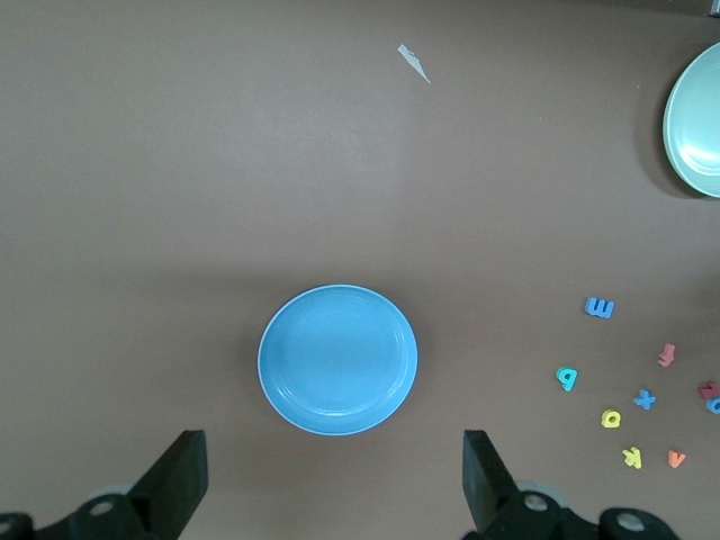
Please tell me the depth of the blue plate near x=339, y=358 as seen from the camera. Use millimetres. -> 558 mm
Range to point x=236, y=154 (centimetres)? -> 50.6 cm
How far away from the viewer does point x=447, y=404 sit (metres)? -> 0.596 m
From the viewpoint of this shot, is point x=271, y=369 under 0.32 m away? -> No
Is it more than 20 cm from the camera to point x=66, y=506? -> Yes
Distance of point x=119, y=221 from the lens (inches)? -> 19.7 in
